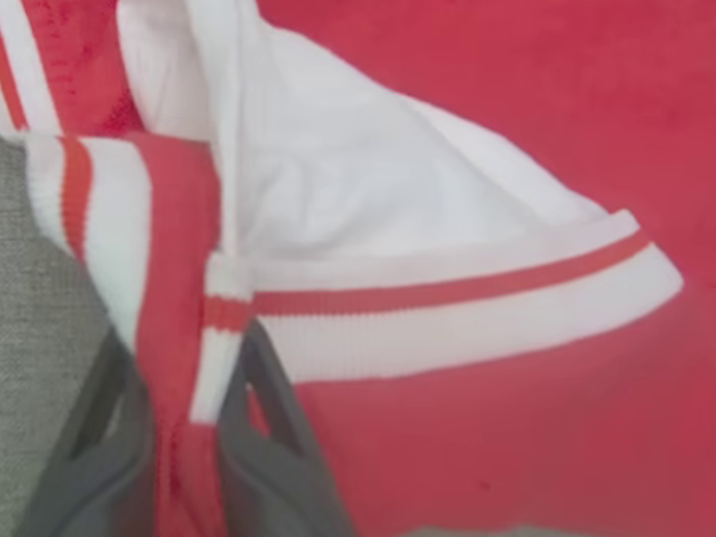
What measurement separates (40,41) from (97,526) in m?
0.133

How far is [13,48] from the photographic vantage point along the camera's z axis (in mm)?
166

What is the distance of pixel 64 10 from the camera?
0.172m

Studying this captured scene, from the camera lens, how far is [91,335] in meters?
0.160

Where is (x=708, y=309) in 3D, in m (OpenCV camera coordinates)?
(0.088, 0.011, 0.215)

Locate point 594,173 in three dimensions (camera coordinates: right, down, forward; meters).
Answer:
(0.061, -0.025, 0.217)

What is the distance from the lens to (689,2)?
253 millimetres

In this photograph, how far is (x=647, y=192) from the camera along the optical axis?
22.2 centimetres

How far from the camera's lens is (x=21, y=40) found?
6.56 inches

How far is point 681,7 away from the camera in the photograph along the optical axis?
251 millimetres

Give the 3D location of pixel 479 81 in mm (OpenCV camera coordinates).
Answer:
(31, -50, 216)

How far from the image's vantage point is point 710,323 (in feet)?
0.699

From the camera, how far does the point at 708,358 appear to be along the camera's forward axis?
20.5 cm
